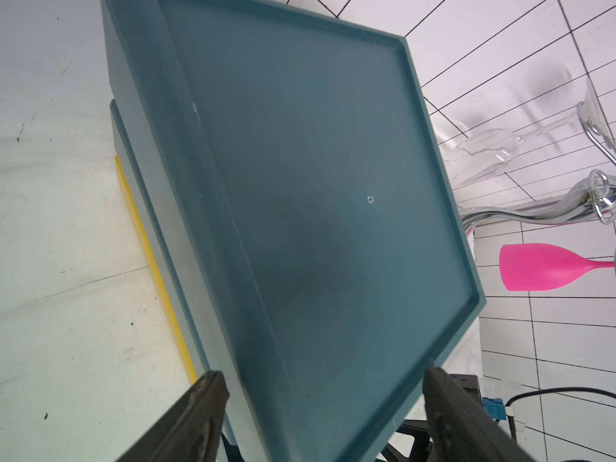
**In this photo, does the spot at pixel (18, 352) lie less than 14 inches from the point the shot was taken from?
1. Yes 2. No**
1

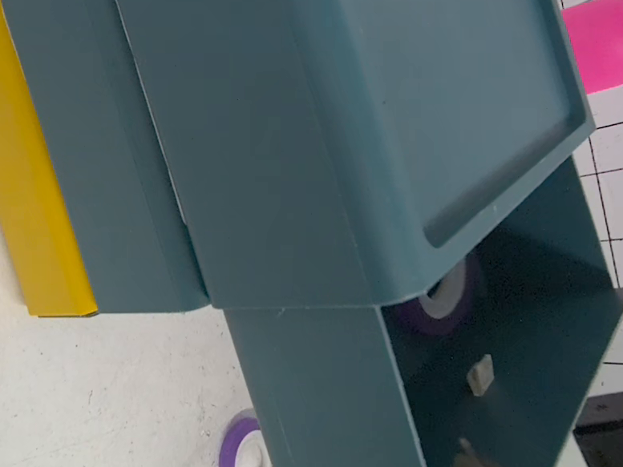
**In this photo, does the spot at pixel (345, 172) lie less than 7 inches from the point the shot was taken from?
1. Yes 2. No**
1

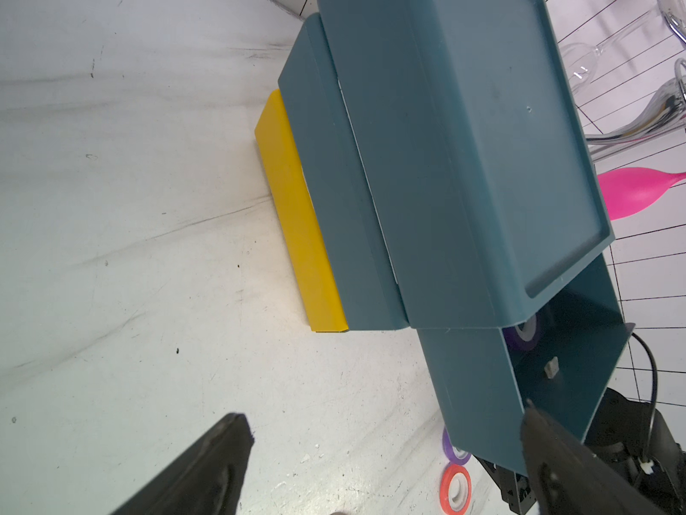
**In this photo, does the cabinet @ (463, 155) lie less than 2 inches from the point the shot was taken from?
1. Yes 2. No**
2

